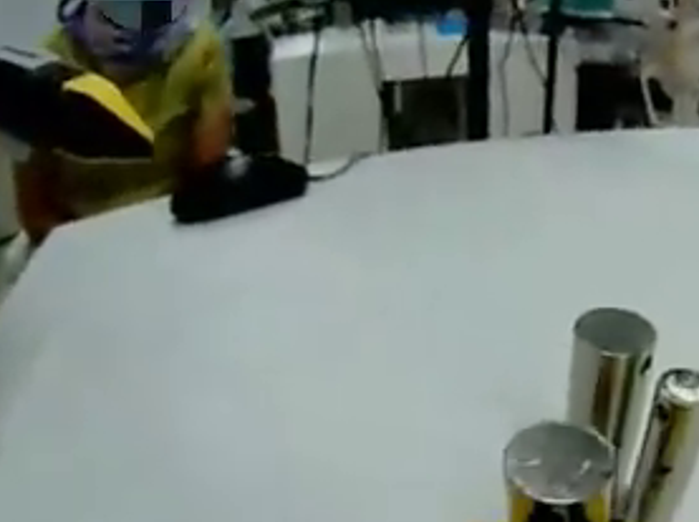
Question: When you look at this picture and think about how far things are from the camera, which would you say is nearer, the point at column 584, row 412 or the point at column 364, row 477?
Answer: Looks like the point at column 584, row 412.

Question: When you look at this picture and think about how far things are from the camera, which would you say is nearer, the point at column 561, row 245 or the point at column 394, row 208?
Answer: Looks like the point at column 561, row 245.

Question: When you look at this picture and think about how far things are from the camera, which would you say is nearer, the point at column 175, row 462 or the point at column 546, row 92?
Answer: Looks like the point at column 175, row 462.

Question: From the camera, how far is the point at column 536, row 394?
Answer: Its depth is about 0.183 m.

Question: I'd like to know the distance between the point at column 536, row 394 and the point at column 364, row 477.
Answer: That's roughly 0.071 m.

